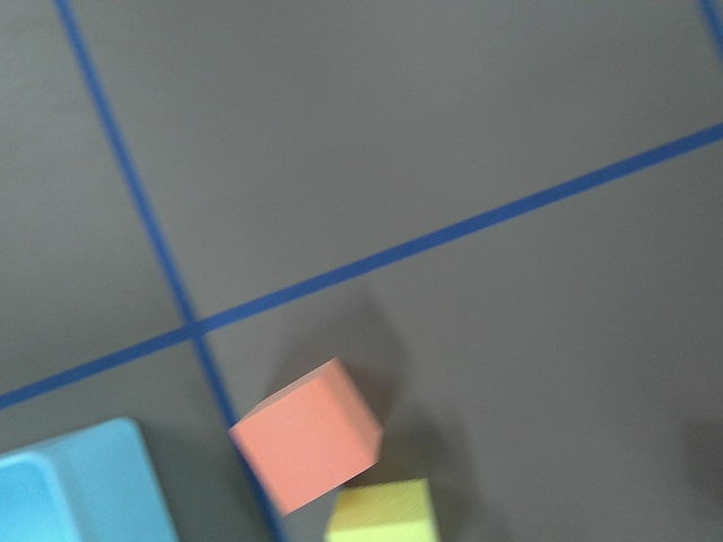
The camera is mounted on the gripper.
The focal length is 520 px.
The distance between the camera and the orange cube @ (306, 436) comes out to 30.2 centimeters.
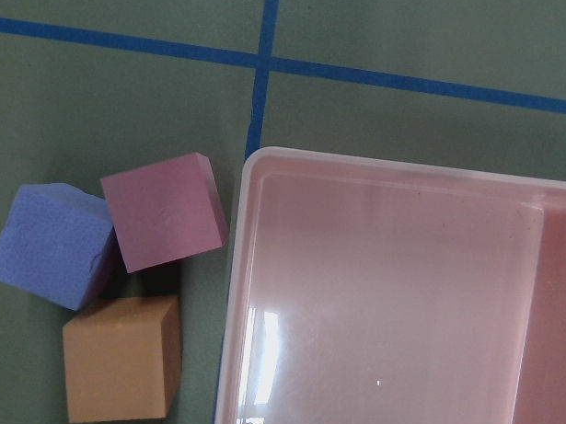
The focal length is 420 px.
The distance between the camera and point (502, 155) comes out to 32.1 centimeters.
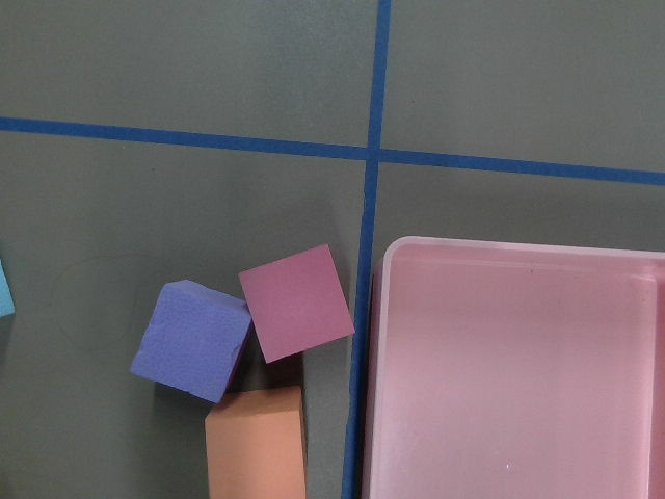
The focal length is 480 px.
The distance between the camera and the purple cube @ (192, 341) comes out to 29.3 centimeters.
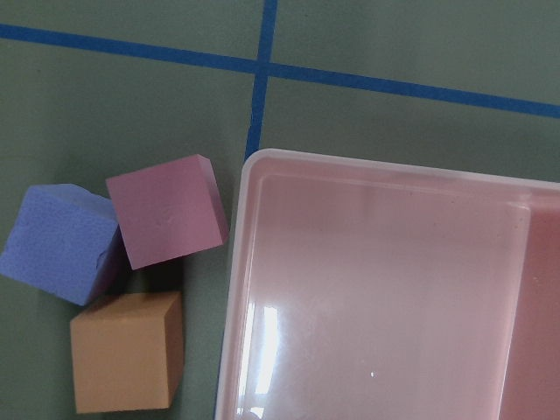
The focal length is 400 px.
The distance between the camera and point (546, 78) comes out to 31.7 centimeters.
